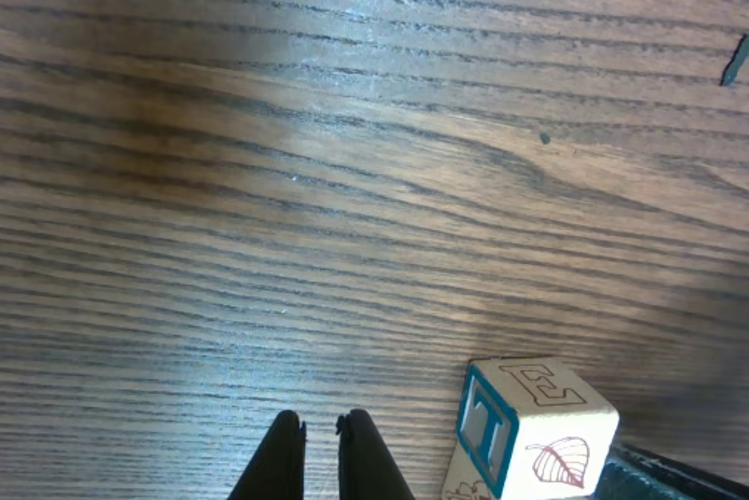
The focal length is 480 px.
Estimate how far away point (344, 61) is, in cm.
11.4
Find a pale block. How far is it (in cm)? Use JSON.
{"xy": [538, 421], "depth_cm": 12.6}
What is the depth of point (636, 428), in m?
0.175
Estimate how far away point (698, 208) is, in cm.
14.5
